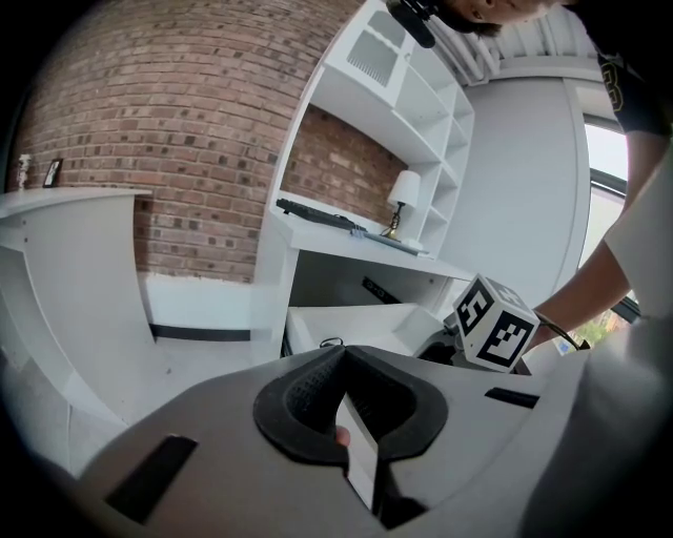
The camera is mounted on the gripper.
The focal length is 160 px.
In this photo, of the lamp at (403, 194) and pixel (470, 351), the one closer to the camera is pixel (470, 351).
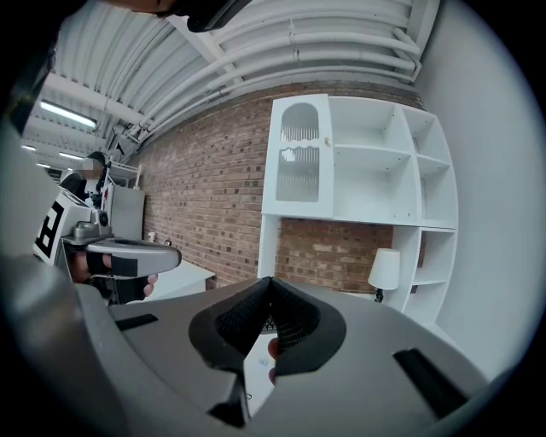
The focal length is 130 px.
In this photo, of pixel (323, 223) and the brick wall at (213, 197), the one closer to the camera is pixel (323, 223).
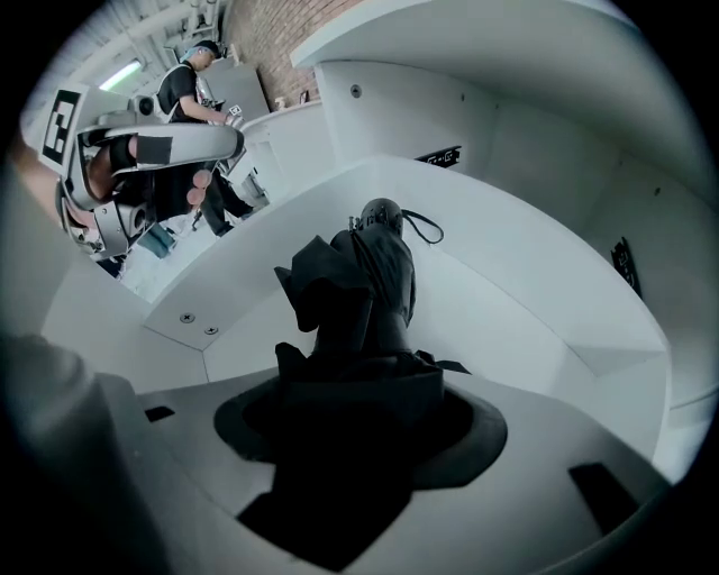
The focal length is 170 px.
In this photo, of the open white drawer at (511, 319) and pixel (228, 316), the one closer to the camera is the open white drawer at (511, 319).
